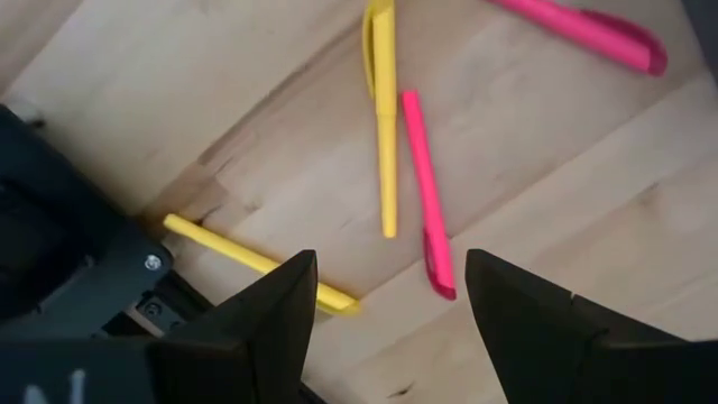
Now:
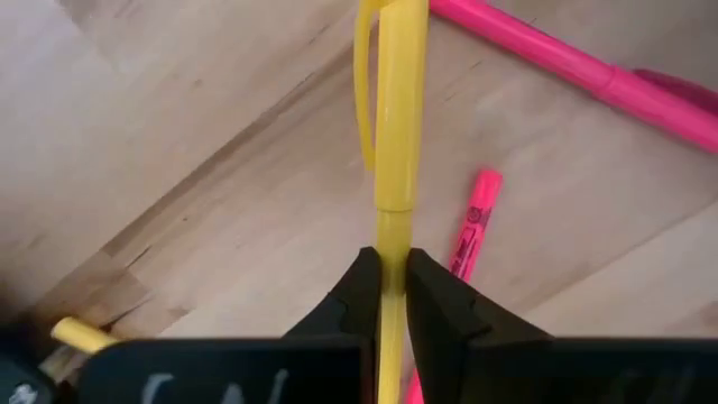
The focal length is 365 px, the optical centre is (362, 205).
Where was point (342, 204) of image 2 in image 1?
[371, 121]
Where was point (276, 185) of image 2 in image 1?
[323, 107]
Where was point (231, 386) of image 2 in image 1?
on the gripper
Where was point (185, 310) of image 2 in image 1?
[256, 206]
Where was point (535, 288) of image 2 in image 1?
[514, 183]
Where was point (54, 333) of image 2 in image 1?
[165, 223]
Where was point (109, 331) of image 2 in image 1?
[200, 224]
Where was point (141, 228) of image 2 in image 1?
[225, 143]
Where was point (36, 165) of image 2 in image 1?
[151, 98]
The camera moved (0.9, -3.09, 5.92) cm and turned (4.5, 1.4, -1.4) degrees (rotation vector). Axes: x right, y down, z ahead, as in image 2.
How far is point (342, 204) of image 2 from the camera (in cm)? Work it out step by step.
Same point in image 1: (371, 121)
Lens distortion: small
Without the rotation = (371, 121) rotated by (-4.5, -1.4, 1.4) degrees = (364, 151)
Parallax in y = 151 − 204 = -53 px
Pixels from centre = 151 − 205 = -54 px
Depth = (focal length × move down − pixels from centre × move ahead) / parallax = (365 × (-3.09) − (-54) × 5.92) / (-53) = (-1127.85 − (-319.68)) / (-53) = -808.17 / (-53) = 15.2 cm
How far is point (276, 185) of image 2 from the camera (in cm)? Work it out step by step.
Same point in image 1: (323, 107)
Lens distortion: small
Without the rotation = (323, 107) rotated by (-4.5, -1.4, 1.4) degrees = (317, 136)
Parallax in y = 136 − 185 = -49 px
Pixels from centre = 136 − 205 = -69 px
Depth = (focal length × move down − pixels from centre × move ahead) / parallax = (365 × (-3.09) − (-69) × 5.92) / (-49) = (-1127.85 − (-408.48)) / (-49) = -719.37 / (-49) = 14.7 cm
